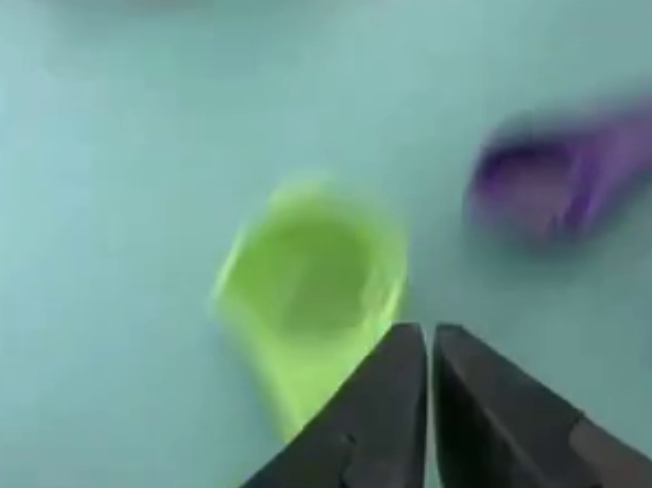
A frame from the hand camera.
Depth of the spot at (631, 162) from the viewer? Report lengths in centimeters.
~29.2 cm
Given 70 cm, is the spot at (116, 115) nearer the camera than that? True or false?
true
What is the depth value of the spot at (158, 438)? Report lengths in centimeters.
~27.0 cm
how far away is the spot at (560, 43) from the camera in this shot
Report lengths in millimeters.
~357 mm
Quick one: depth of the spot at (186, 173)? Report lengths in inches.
~13.2 in
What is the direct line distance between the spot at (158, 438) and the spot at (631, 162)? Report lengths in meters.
~0.218 m
